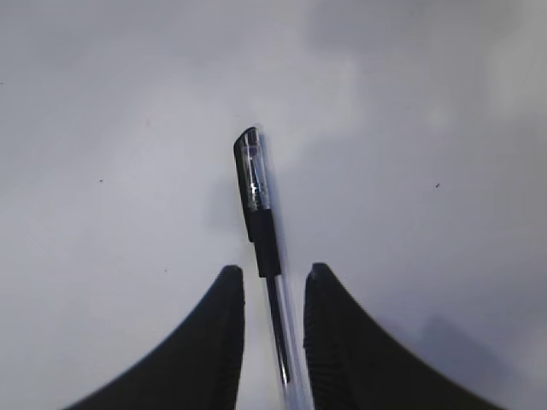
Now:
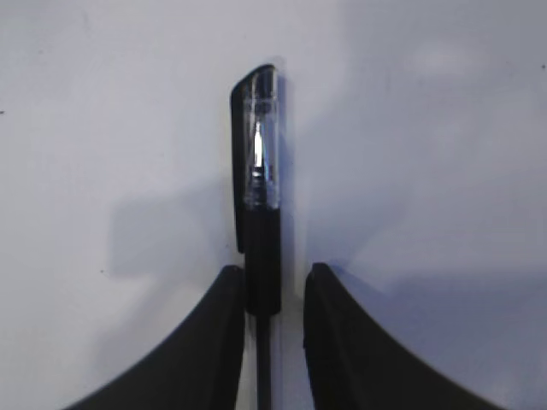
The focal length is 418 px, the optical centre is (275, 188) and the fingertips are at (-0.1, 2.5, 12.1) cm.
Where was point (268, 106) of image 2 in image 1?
[255, 149]
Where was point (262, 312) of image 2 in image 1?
[269, 274]
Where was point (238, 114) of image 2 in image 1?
[238, 157]
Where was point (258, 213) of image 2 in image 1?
[258, 212]
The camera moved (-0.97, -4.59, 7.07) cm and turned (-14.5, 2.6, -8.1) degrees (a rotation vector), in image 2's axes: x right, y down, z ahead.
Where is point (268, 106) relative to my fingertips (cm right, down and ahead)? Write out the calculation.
Same point in image 1: (255, 149)
Lens distortion: small
With the camera's turn undone = (255, 149) rotated by (14.5, -2.6, 8.1) degrees = (248, 33)
Disparity in y = 33 - 106 = -73 px
Pixels from centre = 33 - 188 = -155 px
Depth = (focal length * move down - pixels from centre * move ahead) / disparity = (418 * (-4.59) - (-155) * 7.07) / (-73) = (-1918.62 - (-1095.85)) / (-73) = -822.77 / (-73) = 11.3 cm
Right of the camera = (x - centre x) * depth / focal length = (268 - 275) * 11.3 / 418 = -0.2 cm
Down from the camera = (y - centre y) * depth / focal length = (106 - 188) * 11.3 / 418 = -2.2 cm
From the fingertips = (right, down, depth) - fingertips = (-0.2, -2.2, 11.3) - (-0.1, 2.5, 12.1) = (-0.1, -4.7, -0.8) cm
Is that point where the fingertips would close? no
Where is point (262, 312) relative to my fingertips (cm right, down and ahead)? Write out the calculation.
Same point in image 1: (269, 274)
Lens distortion: small
With the camera's turn undone = (269, 274) rotated by (14.5, -2.6, 8.1) degrees = (246, 164)
Disparity in y = 164 - 312 = -148 px
Pixels from centre = 164 - 188 = -24 px
Depth = (focal length * move down - pixels from centre * move ahead) / disparity = (418 * (-4.59) - (-24) * 7.07) / (-148) = (-1918.62 - (-169.68)) / (-148) = -1748.94 / (-148) = 11.8 cm
Right of the camera = (x - centre x) * depth / focal length = (262 - 275) * 11.8 / 418 = -0.4 cm
Down from the camera = (y - centre y) * depth / focal length = (312 - 188) * 11.8 / 418 = 3.5 cm
From the fingertips = (right, down, depth) - fingertips = (-0.4, 3.5, 11.8) - (-0.1, 2.5, 12.1) = (-0.3, 1.0, -0.3) cm
Is that point where the fingertips would close? yes
